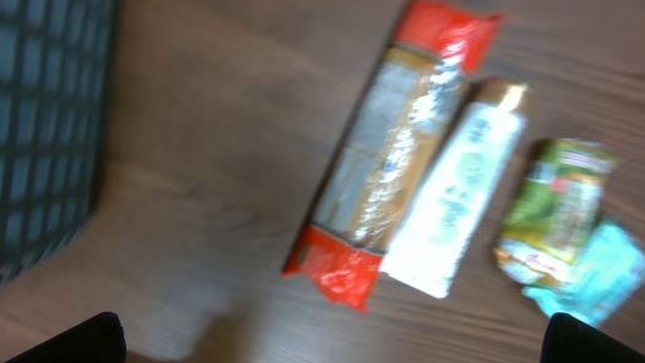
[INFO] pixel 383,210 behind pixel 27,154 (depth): 8.3 centimeters
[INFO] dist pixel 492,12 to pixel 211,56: 27.5 centimeters
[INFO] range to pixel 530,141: 39.7 centimeters
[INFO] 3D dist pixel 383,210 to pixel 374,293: 10.0 centimeters
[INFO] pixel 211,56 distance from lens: 38.4 centimeters
